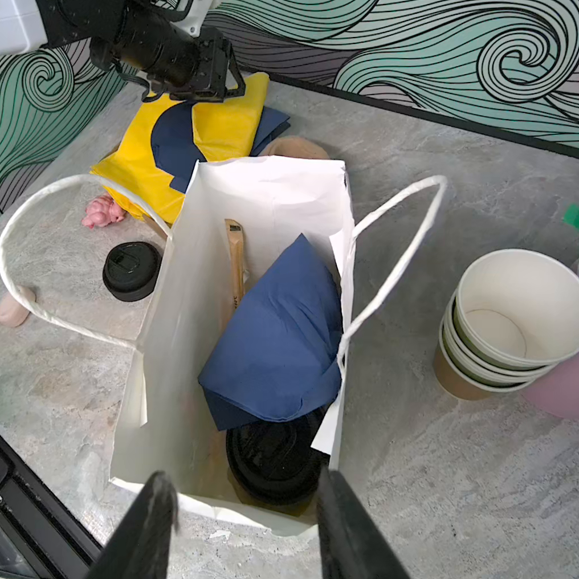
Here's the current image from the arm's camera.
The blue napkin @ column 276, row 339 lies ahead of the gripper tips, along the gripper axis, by 0.163 meters.
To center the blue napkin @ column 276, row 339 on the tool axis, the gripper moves 0.027 meters to the right and 0.076 meters down.
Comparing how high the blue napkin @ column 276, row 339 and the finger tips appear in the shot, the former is higher.
